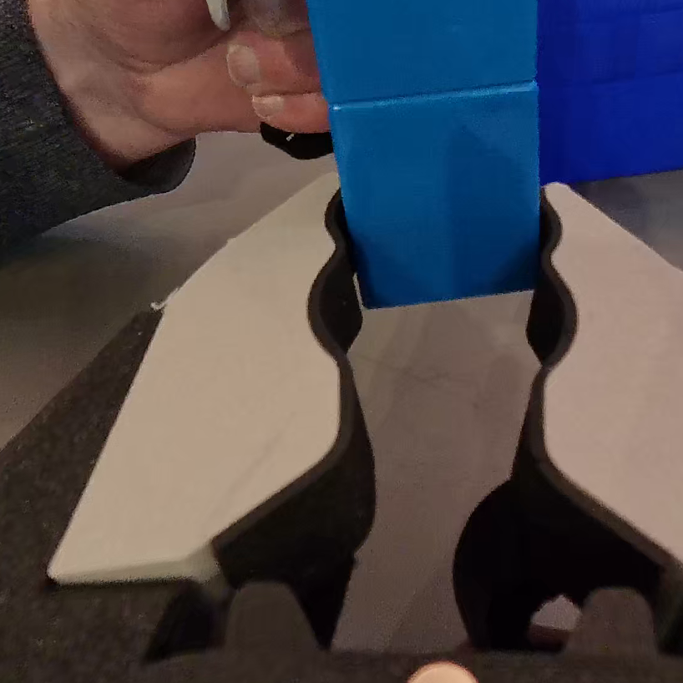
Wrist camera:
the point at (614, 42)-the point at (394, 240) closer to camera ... the point at (394, 240)
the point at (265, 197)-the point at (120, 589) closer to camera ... the point at (120, 589)
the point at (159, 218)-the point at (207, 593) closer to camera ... the point at (207, 593)
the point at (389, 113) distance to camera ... 0.097 metres
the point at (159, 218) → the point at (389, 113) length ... 0.266 metres
